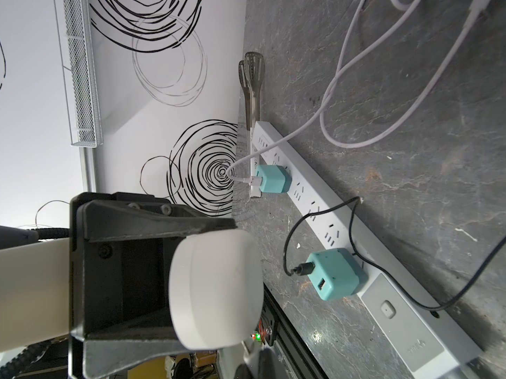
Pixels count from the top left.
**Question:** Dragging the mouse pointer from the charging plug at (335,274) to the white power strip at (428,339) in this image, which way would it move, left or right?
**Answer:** right

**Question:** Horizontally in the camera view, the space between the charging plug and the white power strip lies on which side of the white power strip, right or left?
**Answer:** left

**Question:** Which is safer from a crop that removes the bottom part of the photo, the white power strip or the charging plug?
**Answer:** the charging plug

